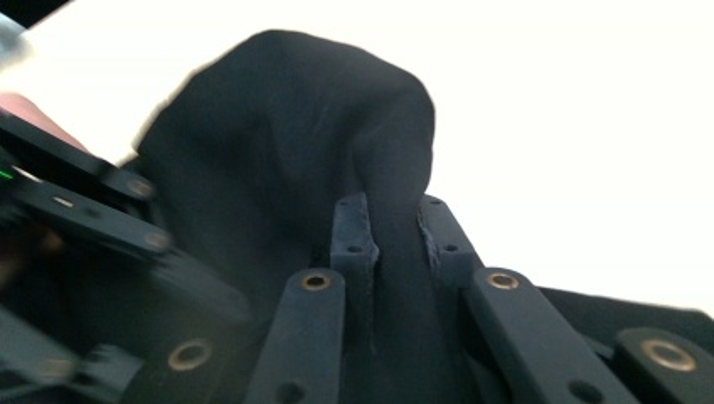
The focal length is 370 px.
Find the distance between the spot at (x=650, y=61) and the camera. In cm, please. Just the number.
18.3
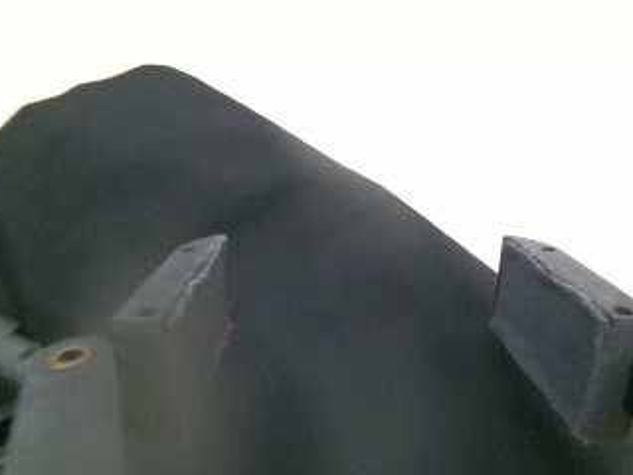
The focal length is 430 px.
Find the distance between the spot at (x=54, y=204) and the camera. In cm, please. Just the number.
19.1
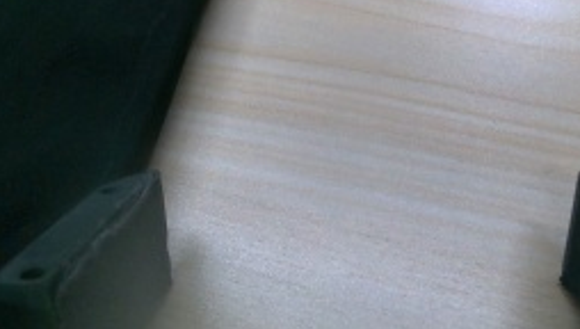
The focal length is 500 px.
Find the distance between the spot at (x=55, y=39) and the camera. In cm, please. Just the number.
16.3
